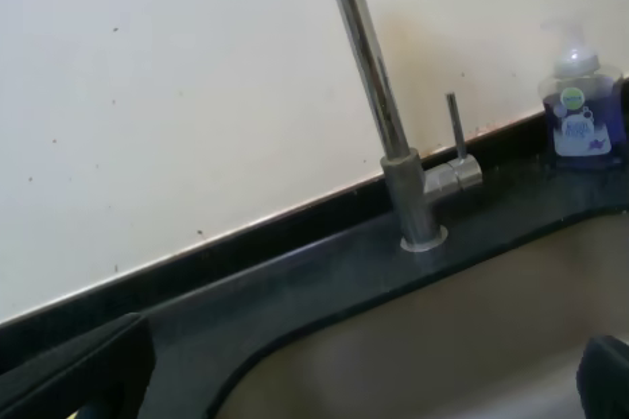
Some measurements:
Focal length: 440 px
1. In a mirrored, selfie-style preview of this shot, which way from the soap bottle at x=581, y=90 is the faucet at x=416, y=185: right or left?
Right.
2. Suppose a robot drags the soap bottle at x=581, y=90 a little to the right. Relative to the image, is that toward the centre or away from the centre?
Away from the centre.
